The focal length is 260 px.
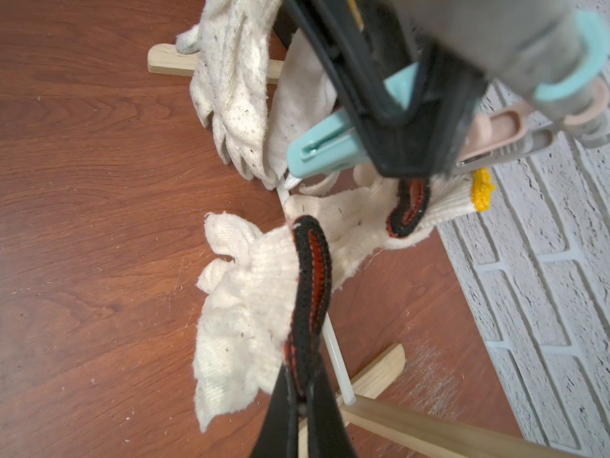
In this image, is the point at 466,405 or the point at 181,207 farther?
the point at 466,405

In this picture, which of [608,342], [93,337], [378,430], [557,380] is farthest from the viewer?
[557,380]

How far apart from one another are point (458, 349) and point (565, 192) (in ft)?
0.883

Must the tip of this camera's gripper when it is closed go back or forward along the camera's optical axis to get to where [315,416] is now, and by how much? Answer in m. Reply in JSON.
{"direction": "back", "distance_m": 0.027}

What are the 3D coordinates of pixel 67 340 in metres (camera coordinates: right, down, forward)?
(-0.192, 0.084, 0.208)

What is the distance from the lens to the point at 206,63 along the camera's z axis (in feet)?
0.682

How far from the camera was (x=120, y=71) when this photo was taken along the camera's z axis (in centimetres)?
27.4

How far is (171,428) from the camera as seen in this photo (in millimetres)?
228

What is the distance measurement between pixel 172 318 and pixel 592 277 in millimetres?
542

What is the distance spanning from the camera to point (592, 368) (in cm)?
39.3

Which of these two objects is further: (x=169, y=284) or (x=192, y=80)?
(x=192, y=80)

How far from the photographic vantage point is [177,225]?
0.873 feet

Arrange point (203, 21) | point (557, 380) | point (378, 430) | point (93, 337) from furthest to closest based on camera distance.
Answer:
1. point (557, 380)
2. point (378, 430)
3. point (93, 337)
4. point (203, 21)

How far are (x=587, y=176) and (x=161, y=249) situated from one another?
1.724 feet

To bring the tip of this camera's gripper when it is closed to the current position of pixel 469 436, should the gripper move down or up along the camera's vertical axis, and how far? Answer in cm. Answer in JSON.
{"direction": "down", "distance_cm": 8.8}

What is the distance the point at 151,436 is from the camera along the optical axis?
0.723 ft

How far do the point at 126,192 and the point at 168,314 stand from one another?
4.63 inches

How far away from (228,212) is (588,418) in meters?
0.632

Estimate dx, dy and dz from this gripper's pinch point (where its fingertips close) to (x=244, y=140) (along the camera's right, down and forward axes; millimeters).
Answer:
(-54, -122, 128)

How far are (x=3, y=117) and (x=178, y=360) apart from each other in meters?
0.251

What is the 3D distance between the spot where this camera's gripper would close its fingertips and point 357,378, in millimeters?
264

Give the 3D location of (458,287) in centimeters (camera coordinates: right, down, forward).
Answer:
(27.9, 9.9, 46.8)

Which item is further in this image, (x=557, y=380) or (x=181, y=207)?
(x=557, y=380)

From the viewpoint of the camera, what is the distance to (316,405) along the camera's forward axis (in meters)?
0.072

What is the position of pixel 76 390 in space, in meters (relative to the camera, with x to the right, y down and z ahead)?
(-0.181, 0.119, 0.205)

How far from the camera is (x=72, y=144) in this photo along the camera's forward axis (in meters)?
0.239

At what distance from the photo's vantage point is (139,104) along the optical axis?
0.905 feet
